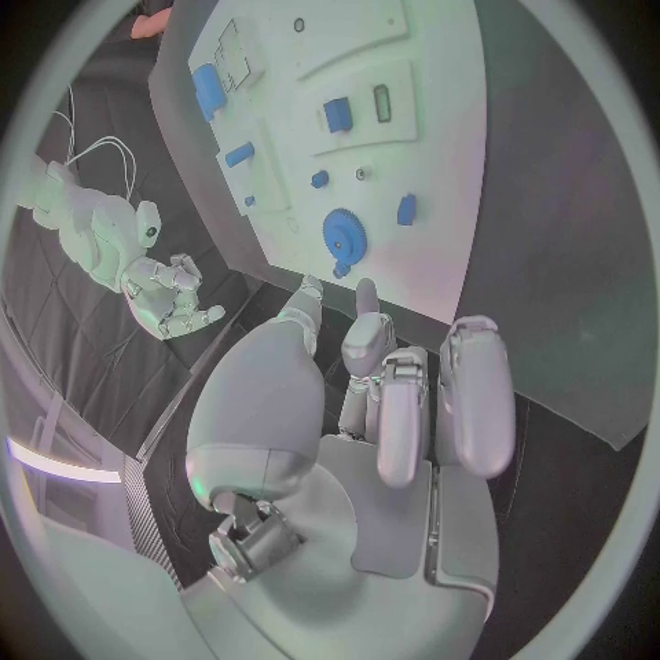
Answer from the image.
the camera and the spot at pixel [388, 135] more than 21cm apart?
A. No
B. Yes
A. No

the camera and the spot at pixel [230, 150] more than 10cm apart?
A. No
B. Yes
B. Yes

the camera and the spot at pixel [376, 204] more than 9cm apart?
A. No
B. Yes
B. Yes

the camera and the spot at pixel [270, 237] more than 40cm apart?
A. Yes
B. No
B. No

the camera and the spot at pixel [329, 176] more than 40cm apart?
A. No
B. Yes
A. No

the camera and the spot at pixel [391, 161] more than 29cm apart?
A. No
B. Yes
A. No

